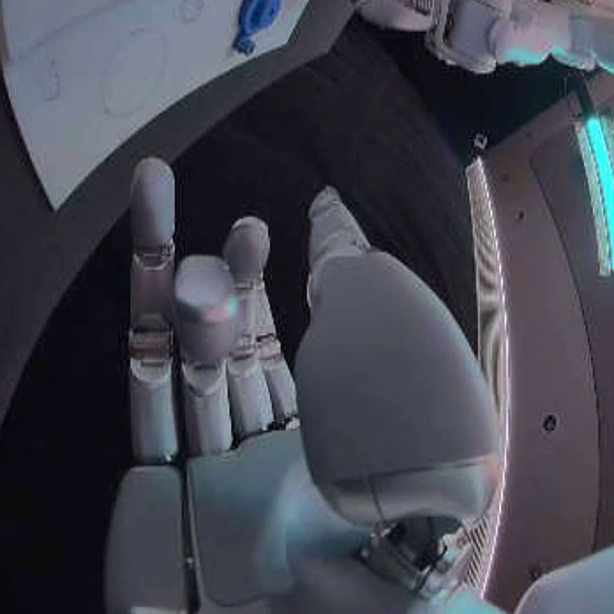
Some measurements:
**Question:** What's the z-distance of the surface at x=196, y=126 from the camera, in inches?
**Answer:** 11.0 in

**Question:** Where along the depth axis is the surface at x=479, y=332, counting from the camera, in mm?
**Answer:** 1960 mm

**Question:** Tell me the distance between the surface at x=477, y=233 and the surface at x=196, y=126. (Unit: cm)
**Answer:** 314.2 cm

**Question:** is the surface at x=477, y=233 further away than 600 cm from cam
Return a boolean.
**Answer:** false

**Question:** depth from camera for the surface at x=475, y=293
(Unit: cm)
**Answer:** 217.0 cm

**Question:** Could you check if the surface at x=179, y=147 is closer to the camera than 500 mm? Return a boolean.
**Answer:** true

